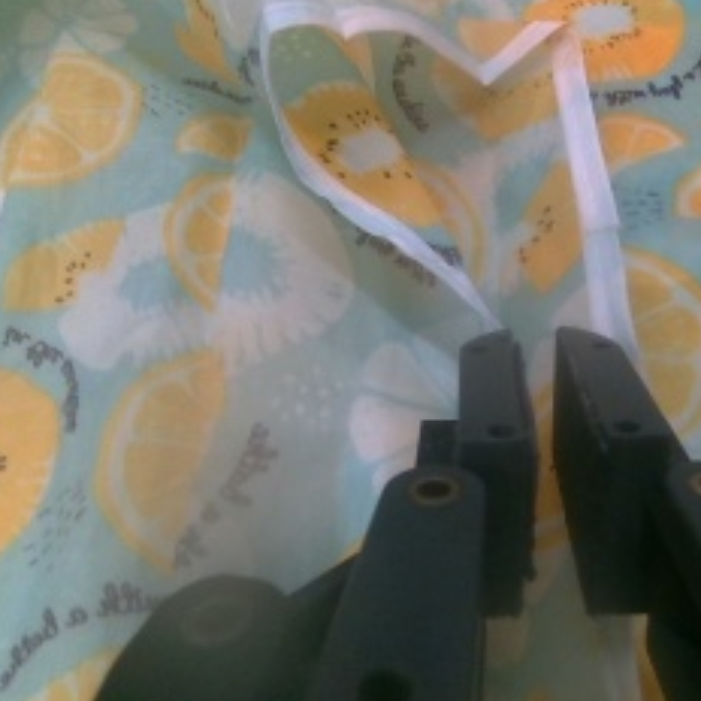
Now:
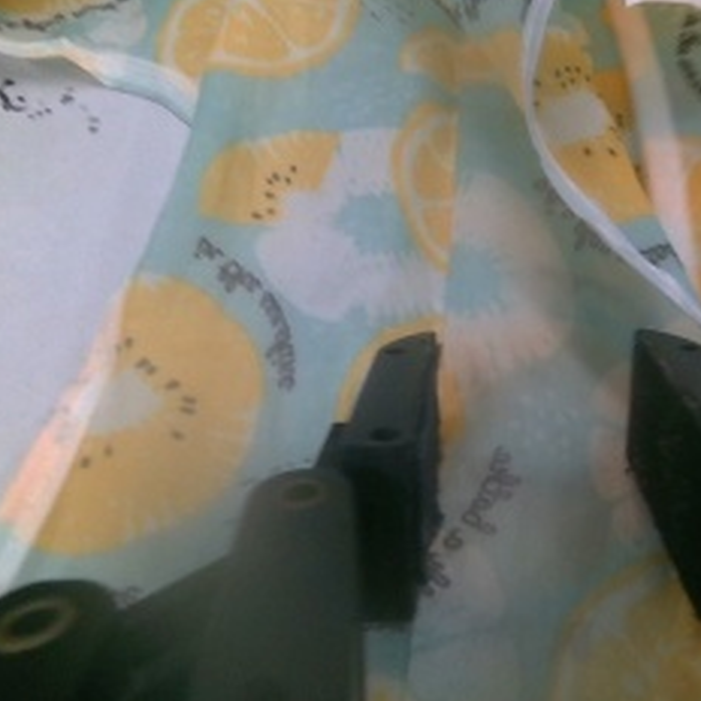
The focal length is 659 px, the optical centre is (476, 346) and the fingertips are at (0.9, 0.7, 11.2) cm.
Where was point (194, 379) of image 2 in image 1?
[5, 441]
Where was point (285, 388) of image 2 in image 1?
[70, 431]
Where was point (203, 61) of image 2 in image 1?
[6, 182]
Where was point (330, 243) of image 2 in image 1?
[114, 308]
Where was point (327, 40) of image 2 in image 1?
[114, 141]
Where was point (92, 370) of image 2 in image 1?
out of view
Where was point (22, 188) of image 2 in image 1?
out of view
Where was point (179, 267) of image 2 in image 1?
out of view
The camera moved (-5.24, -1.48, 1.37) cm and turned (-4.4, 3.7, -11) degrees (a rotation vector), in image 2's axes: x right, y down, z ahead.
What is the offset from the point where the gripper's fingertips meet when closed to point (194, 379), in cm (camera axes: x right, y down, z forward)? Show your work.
In image 1: (5, 441)
Lens distortion: small
With the camera's turn undone = (5, 441) rotated by (4.4, -3.7, 11) degrees = (-66, 294)
Parallax in x = -66 - 194 = -260 px
Pixels from centre = -66 - 476 = -542 px
Depth = (focal length * move right - pixels from centre * move ahead) / parallax = (659 * (-5.24) - (-542) * 1.37) / (-260) = (-3453.16 - (-742.54)) / (-260) = -2710.62 / (-260) = 10.4 cm
Right of the camera = (x - centre x) * depth / focal length = (194 - 476) * 10.4 / 659 = -4.5 cm
Down from the camera = (y - centre y) * depth / focal length = (379 - 346) * 10.4 / 659 = 0.5 cm
Offset = (right, down, depth) - fingertips = (-4.5, 0.5, 10.4) - (0.9, 0.7, 11.2) = (-5.4, -0.2, -0.8) cm
Would closing now pinch that exact spot? no
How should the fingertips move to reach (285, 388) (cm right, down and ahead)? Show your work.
In image 1: (70, 431)
Lens distortion: small
With the camera's turn undone = (70, 431) rotated by (4.4, -3.7, 11) degrees = (6, 297)
Parallax in x = 6 - 285 = -279 px
Pixels from centre = 6 - 476 = -470 px
Depth = (focal length * move right - pixels from centre * move ahead) / parallax = (659 * (-5.24) - (-470) * 1.37) / (-279) = (-3453.16 - (-643.9)) / (-279) = -2809.26 / (-279) = 10.1 cm
Right of the camera = (x - centre x) * depth / focal length = (285 - 476) * 10.1 / 659 = -2.9 cm
Down from the camera = (y - centre y) * depth / focal length = (388 - 346) * 10.1 / 659 = 0.6 cm
Offset = (right, down, depth) - fingertips = (-2.9, 0.6, 10.1) - (0.9, 0.7, 11.2) = (-3.8, -0.1, -1.1) cm
Would closing now pinch that exact spot? maybe
